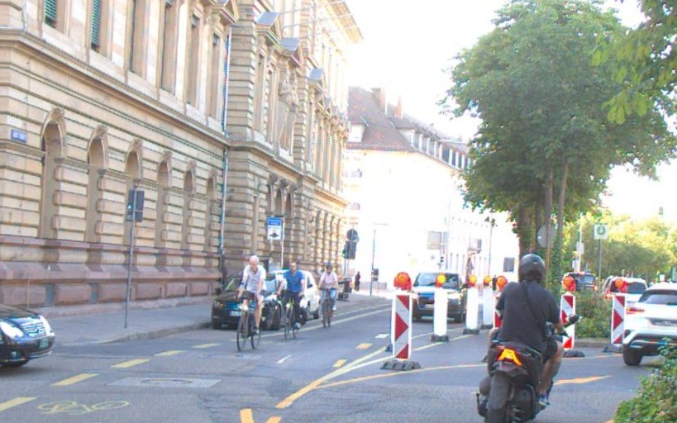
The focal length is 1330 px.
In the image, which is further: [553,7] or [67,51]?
[553,7]

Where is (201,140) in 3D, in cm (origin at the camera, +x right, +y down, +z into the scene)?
(-461, -227, 4522)

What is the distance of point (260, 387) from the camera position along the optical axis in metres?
16.8

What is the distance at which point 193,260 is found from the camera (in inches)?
1758

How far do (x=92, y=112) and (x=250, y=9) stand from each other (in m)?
17.8

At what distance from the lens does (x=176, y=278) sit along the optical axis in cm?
4198

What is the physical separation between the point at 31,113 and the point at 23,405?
14703 mm

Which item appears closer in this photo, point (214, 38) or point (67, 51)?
point (67, 51)

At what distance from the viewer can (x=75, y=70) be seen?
3120 cm

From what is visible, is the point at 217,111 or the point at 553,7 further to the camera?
the point at 217,111

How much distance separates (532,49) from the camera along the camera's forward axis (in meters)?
32.2

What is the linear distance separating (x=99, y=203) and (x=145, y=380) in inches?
679

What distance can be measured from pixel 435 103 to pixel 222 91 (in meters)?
8.39

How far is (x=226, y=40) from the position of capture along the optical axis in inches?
1918

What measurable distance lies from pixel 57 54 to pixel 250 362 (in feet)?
35.2

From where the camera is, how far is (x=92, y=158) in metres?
34.4

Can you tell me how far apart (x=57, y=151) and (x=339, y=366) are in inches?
491

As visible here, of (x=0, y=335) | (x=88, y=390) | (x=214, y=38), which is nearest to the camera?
(x=88, y=390)

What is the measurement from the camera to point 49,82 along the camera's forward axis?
29792mm

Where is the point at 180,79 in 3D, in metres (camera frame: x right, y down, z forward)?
(-5.00, -3.98, 42.56)

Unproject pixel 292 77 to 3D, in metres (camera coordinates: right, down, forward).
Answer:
(-2.06, -5.66, 59.45)

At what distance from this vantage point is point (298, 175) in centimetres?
6267

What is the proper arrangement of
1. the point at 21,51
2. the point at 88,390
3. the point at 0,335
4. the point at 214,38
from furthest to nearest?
the point at 214,38 → the point at 21,51 → the point at 0,335 → the point at 88,390
